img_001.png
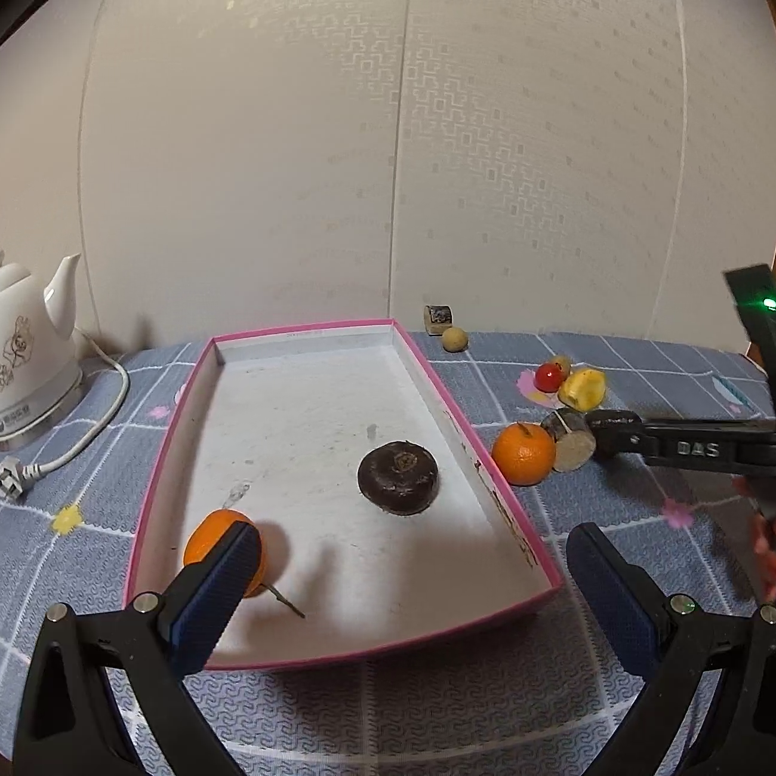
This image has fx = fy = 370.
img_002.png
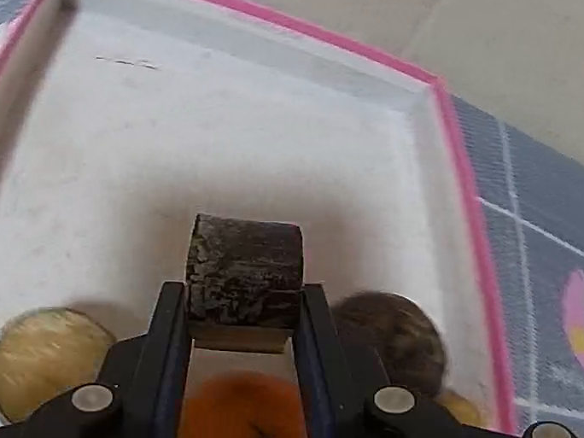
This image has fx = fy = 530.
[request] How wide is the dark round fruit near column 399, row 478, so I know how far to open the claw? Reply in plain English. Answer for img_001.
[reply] 4.4 cm, roughly.
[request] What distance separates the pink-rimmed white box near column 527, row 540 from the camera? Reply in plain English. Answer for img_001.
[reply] Maybe 15.9 cm.
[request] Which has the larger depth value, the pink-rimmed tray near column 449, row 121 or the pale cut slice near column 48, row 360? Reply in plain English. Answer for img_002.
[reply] Farther: the pink-rimmed tray
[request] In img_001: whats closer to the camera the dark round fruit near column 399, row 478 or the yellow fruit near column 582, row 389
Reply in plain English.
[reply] The dark round fruit.
